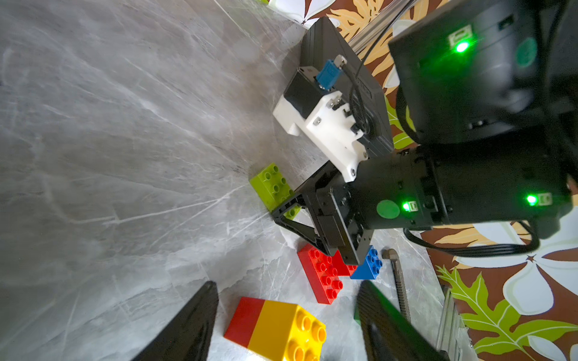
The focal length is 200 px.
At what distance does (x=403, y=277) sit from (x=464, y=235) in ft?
0.949

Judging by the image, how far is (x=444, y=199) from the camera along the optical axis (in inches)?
5.03

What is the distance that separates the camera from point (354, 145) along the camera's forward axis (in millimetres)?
178

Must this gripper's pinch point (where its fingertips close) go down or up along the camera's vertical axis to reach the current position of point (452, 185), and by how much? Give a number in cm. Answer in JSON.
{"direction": "up", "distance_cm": 4.6}

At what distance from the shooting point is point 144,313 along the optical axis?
0.142 m

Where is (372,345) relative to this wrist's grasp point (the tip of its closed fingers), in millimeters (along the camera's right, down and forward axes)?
(35, 13, -13)

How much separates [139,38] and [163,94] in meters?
0.057

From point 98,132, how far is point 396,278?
473 mm

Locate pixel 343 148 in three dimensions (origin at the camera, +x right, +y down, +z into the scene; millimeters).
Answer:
(48, -24, 170)

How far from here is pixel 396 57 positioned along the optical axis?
10.5 centimetres

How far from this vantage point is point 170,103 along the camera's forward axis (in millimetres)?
199

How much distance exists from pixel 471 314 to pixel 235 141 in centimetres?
75.7

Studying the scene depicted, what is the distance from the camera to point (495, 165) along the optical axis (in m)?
0.112

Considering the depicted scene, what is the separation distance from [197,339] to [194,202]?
0.415ft

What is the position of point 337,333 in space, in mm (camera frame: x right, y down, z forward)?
(63, 182, 254)

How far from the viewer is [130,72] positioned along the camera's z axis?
0.598 feet

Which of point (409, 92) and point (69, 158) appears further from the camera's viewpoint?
point (69, 158)

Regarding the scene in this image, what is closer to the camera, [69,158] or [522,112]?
[522,112]

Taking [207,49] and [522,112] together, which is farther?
[207,49]

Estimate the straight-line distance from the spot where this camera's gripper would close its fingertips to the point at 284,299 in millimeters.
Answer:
143

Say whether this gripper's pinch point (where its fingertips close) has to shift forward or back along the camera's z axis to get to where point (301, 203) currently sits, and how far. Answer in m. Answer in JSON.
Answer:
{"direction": "forward", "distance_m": 0.088}

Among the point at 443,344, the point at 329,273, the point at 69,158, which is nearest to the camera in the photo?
the point at 69,158

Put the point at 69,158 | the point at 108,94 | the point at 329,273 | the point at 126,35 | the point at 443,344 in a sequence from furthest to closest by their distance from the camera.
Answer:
the point at 443,344 → the point at 329,273 → the point at 126,35 → the point at 108,94 → the point at 69,158

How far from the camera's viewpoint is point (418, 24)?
9.6cm

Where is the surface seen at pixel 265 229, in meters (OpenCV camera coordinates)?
(-0.024, 0.054, 0.229)

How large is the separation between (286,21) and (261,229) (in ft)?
1.305

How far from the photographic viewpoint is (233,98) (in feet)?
0.838
